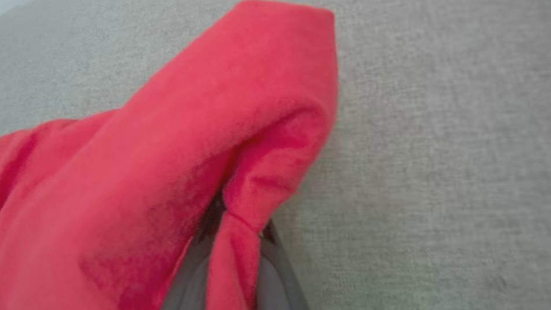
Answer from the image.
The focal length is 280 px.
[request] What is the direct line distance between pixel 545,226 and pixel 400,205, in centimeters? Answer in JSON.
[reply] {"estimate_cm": 4.4}
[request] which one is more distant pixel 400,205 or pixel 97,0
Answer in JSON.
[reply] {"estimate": "pixel 97,0"}
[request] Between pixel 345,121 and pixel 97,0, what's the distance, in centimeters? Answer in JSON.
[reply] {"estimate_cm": 23.1}
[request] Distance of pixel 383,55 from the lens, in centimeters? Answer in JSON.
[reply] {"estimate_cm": 13.4}
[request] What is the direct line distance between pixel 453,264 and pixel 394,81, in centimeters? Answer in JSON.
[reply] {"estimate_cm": 7.4}
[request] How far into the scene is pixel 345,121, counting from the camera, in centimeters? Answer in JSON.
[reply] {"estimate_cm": 12.7}
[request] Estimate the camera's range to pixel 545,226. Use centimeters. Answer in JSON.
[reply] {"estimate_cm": 10.0}
